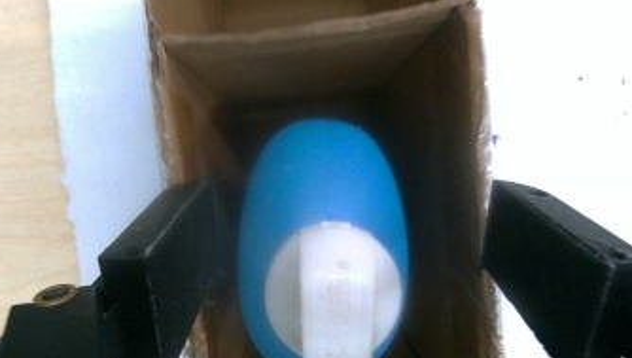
**Depth of point <456, 304> from the viewer (mm)?**
149

**Has point <40, 144> got more than 200 millimetres of space between it and the camera?**
Yep.

**Estimate the true distance between point <536, 286> and point <439, 332>. In mm, please.**
92

**Point <258, 95> or point <156, 25>, which one's closer?**
point <156, 25>

**How much distance lies between point <591, 357> and point <40, 144>, point to point (mm)?**
347

**does point <536, 286> sit closer to the lens than point <439, 332> does**
Yep.

**Camera-to-point <591, 357> range (mm)?**
70

